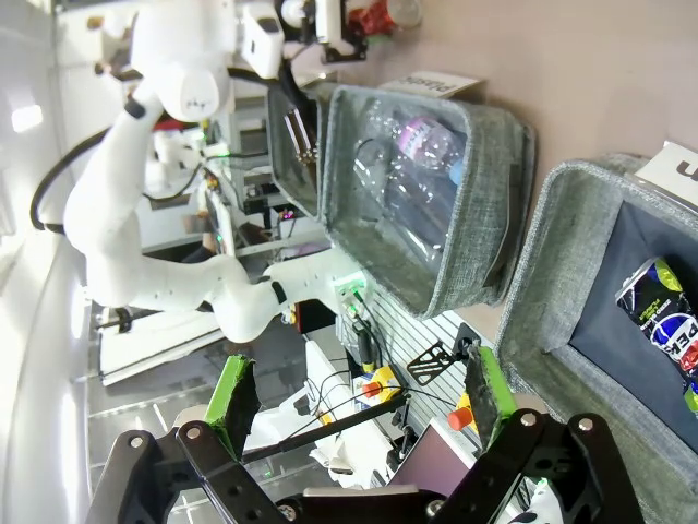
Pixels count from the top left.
**checking depth order, the spot at pixel (266, 195) or the spot at (663, 318) nearer the camera?**
The spot at (663, 318) is closer.

**Farther one, the spot at pixel (517, 66) or the spot at pixel (253, 114)?**
The spot at pixel (253, 114) lies farther out.

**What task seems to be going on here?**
Sorting waste into bins

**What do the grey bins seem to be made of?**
They seem to be made of woven grey fabric.

**How far is the spot at pixel (553, 122) from me, looking through this camera?**
Estimated at 328 mm.

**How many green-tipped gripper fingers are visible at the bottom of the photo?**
There are two green-tipped gripper fingers.

**What's the depth of the basket at (557, 307) in this frame?**
366 mm from the camera.

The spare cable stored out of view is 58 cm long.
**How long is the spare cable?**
The spare cable is 58 cm long.

